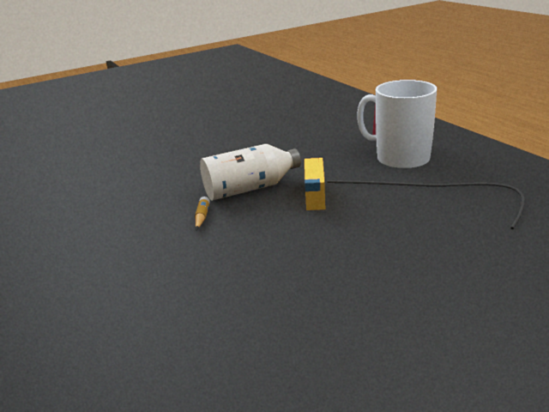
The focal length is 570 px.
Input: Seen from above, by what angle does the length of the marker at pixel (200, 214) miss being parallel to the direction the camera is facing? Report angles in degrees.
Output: 4
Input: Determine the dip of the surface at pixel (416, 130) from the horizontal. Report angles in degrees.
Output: 88
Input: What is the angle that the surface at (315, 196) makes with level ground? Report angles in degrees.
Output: 90
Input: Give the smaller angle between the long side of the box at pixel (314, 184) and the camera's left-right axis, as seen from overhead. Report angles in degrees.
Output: 88
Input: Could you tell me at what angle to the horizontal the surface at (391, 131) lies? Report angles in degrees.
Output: 88
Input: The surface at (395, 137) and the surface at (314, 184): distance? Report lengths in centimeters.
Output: 18
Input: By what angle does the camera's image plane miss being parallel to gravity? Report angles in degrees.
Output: 28
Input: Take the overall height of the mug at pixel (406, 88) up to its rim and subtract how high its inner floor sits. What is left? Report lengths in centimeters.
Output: 12
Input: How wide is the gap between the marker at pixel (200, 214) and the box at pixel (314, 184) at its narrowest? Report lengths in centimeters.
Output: 14
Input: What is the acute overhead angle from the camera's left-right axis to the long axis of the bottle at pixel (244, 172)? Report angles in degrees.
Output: 23
